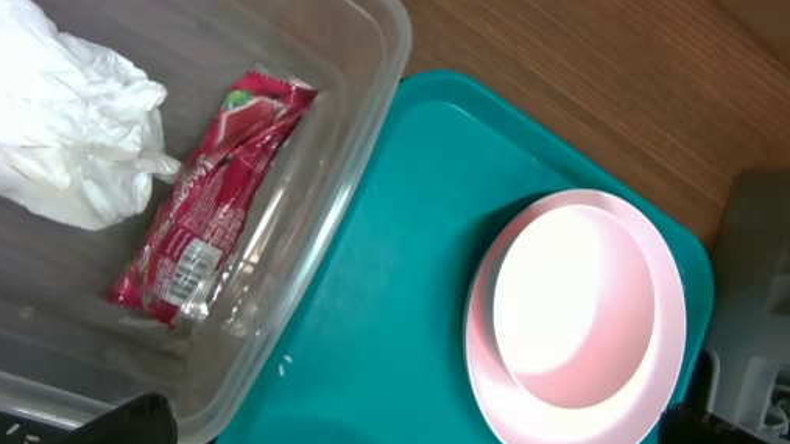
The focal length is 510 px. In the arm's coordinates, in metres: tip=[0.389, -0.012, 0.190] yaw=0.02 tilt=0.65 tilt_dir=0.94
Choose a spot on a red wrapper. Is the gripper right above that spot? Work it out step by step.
Red wrapper: at (208, 195)
Where the gripper would land: (264, 318)
Error right in the image ≈ -0.031 m
Error up in the image ≈ 0.063 m
Image right, in the arm's axes = (cos(yaw), sin(yaw)) = (cos(0.02), sin(0.02)) = (1.000, 0.020)
Image up, in the arm's axes = (-sin(yaw), cos(yaw)) = (-0.020, 1.000)
Move = error right × image right + error up × image up = -0.031 × (1.000, 0.020) + 0.063 × (-0.020, 1.000) = (-0.032, 0.062) m
Goal = tip + move = (0.389, -0.012) + (-0.032, 0.062) = (0.357, 0.050) m
Distance to move = √((-0.032)² + 0.062²) = 0.070 m
Lined up (within 0.02 m)? 0.070 ≥ 0.02, so no
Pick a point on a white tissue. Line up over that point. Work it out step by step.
White tissue: at (28, 117)
Where the gripper would land: (264, 318)
Error right in the image ≈ -0.100 m
Error up in the image ≈ 0.087 m
Image right, in the arm's axes = (cos(yaw), sin(yaw)) = (cos(0.02), sin(0.02)) = (1.000, 0.020)
Image up, in the arm's axes = (-sin(yaw), cos(yaw)) = (-0.020, 1.000)
Move = error right × image right + error up × image up = -0.100 × (1.000, 0.020) + 0.087 × (-0.020, 1.000) = (-0.102, 0.085) m
Goal = tip + move = (0.389, -0.012) + (-0.102, 0.085) = (0.287, 0.073) m
Distance to move = √((-0.102)² + 0.085²) = 0.133 m
Lined up already (within 0.02 m)? 0.133 ≥ 0.02, so no
